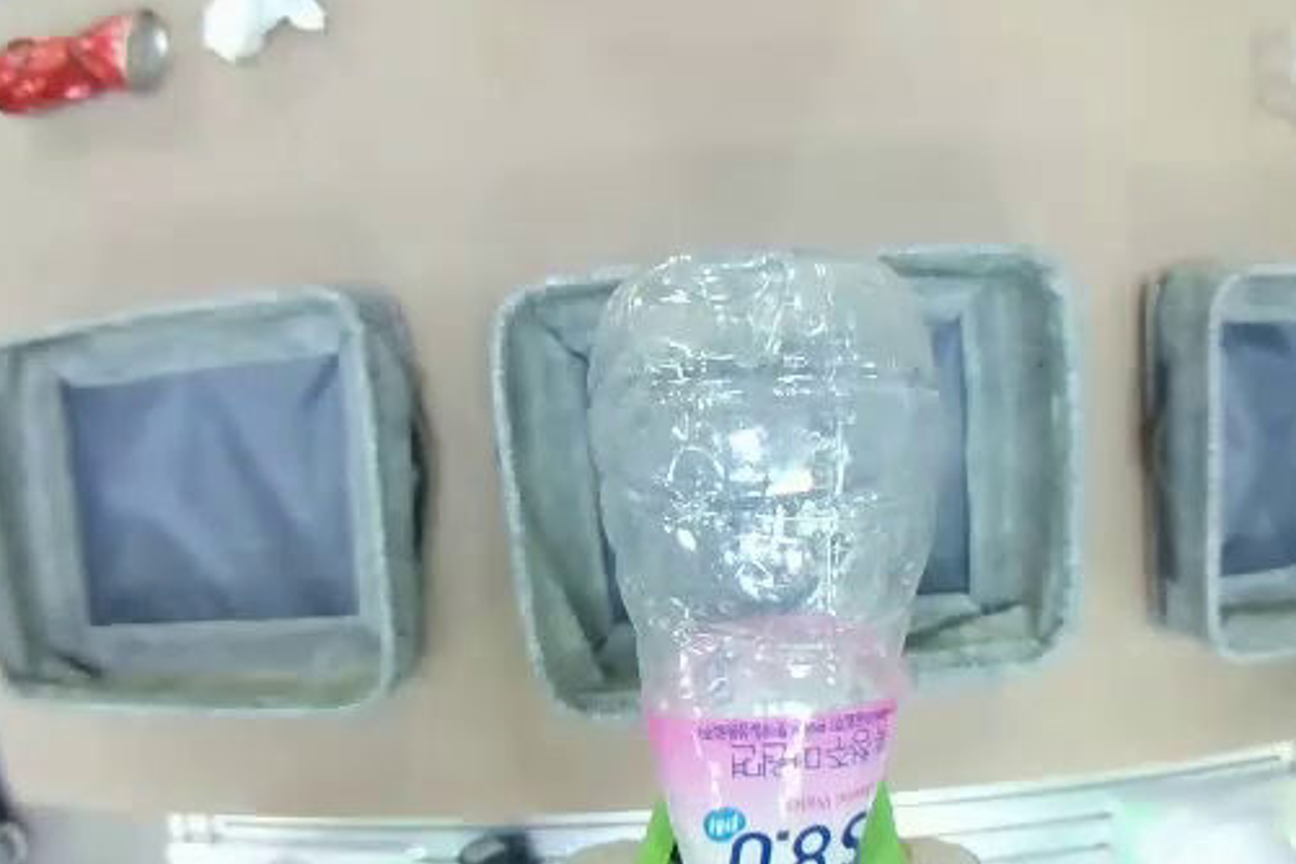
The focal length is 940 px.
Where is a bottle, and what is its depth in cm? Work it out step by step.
Pixel: (766, 402)
Edge pixels: (624, 601), (911, 601)
Apparent size = 911 - 624 = 287 px
Physical size ≈ 3.5 cm
Distance = focal length * physical size / apparent size = 940 * 3.5 / 287 = 11.5 cm
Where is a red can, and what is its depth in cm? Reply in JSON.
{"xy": [42, 73], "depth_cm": 41.3}
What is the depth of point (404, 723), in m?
0.555
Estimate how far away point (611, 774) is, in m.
0.564
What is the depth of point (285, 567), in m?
0.527
